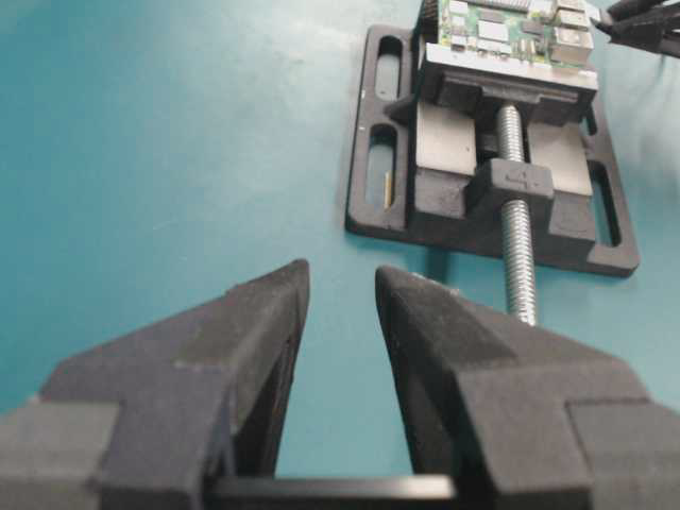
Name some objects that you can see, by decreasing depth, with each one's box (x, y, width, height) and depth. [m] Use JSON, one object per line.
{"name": "green circuit board", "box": [439, 0, 145, 69], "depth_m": 0.414}
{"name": "black bench vise", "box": [345, 0, 295, 276], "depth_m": 0.386}

